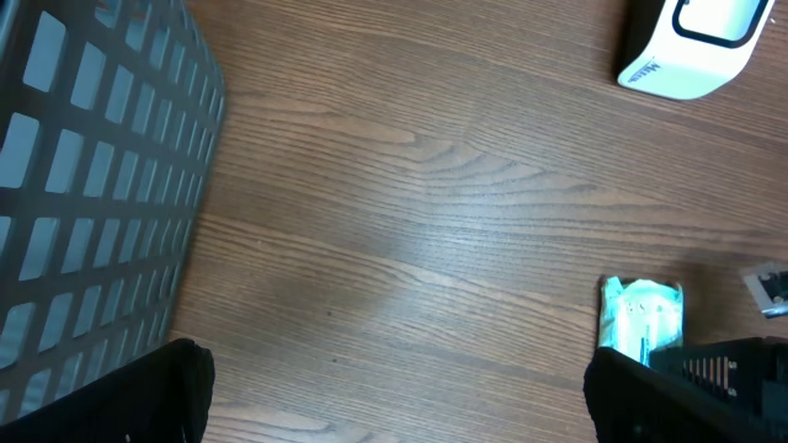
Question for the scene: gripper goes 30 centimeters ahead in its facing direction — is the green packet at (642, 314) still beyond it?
No.
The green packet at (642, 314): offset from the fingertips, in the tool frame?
23.2 centimeters right, 17.0 centimeters down and 22.8 centimeters forward.
